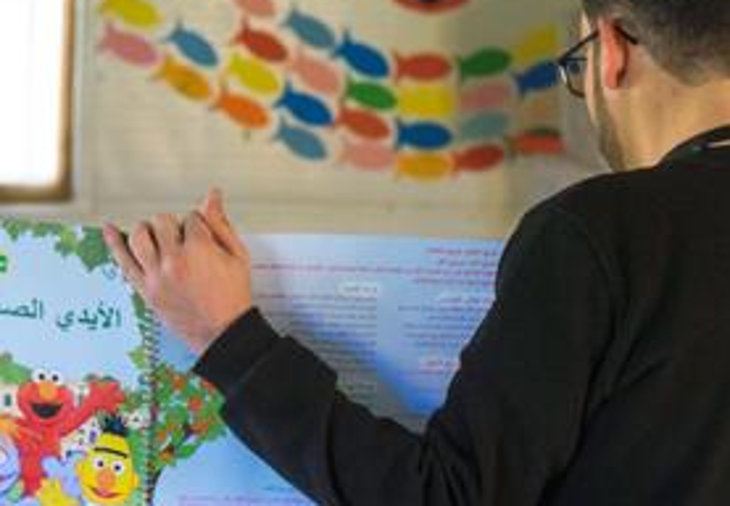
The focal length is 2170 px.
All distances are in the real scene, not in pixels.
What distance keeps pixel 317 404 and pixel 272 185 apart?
5.15 m

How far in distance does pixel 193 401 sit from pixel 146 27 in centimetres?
464

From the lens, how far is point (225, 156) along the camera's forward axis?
6627 mm

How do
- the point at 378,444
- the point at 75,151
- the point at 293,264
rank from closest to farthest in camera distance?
the point at 378,444
the point at 293,264
the point at 75,151

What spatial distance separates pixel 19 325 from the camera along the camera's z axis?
1964 mm

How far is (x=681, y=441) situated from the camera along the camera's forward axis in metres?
1.53

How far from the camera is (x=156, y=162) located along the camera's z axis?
658cm

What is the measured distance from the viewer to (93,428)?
1.99 metres

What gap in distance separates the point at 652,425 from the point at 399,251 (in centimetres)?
47

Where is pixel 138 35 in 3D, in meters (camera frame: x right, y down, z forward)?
(-0.68, -0.65, 6.52)

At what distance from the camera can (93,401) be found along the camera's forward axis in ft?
6.51

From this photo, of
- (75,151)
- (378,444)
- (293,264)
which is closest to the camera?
(378,444)

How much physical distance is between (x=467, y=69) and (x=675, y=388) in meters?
5.27

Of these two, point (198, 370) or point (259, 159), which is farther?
point (259, 159)

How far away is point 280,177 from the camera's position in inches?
263

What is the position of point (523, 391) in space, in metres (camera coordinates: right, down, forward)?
(0.11, 0.09, 1.49)

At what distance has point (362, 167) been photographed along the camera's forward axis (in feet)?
22.1

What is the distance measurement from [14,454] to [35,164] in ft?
15.0

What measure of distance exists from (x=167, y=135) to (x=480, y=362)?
5.13 m

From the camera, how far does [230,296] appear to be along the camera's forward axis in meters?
1.66

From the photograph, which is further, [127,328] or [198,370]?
[127,328]

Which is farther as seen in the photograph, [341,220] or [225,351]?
[341,220]

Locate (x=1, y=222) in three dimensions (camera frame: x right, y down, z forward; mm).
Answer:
(-331, -28, 1964)
